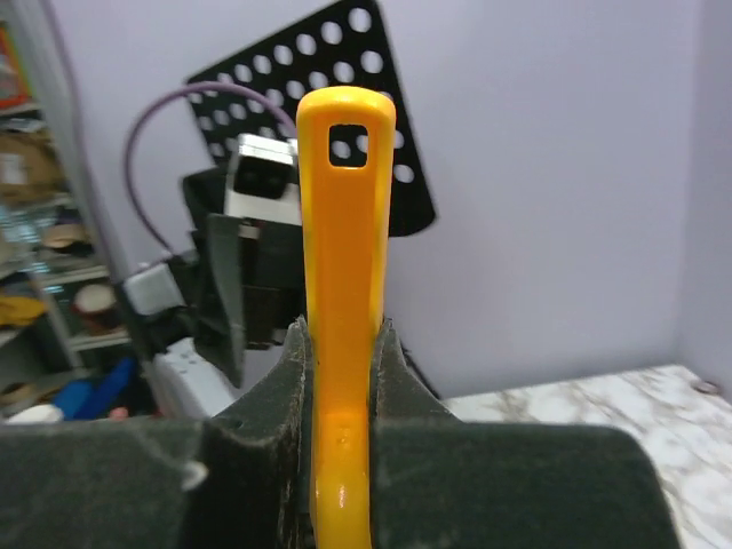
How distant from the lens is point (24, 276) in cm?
237.9

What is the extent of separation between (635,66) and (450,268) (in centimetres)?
44.2

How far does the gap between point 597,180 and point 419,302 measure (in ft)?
1.262

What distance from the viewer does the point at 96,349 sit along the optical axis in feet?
8.310

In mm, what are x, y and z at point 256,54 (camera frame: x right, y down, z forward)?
(-146, -290, 581)

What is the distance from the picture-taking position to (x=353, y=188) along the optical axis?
0.106 m

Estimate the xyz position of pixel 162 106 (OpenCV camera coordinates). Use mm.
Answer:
(-337, -278, 728)

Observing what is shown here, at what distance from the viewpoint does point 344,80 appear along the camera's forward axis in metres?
0.524

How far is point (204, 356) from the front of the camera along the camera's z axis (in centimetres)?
31.6

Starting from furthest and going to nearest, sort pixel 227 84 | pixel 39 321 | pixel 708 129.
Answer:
pixel 39 321
pixel 708 129
pixel 227 84

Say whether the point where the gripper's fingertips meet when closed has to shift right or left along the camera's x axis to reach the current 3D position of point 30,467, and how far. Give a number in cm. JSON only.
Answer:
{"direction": "left", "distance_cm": 1.8}

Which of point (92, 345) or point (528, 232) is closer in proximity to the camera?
point (528, 232)

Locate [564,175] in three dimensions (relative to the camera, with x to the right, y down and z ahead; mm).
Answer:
(340, -176, 777)

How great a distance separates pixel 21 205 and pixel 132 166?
1.828 m

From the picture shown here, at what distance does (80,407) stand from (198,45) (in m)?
2.182

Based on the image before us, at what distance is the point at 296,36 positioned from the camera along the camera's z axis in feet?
1.745

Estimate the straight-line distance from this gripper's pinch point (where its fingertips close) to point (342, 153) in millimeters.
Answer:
464

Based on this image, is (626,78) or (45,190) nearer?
(626,78)

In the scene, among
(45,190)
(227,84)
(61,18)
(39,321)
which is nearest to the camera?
(227,84)

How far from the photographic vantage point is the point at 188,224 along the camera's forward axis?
804mm

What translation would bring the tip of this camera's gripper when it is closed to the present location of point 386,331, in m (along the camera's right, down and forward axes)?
(0.011, -0.004, -0.018)

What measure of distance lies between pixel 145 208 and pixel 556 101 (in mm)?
729

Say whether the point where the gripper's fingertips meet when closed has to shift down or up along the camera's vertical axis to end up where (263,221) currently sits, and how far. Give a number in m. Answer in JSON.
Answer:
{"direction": "up", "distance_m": 0.062}

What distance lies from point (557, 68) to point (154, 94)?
645 millimetres

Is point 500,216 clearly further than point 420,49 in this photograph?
Yes

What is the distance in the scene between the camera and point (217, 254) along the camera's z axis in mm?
308

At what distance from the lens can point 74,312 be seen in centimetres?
242.6
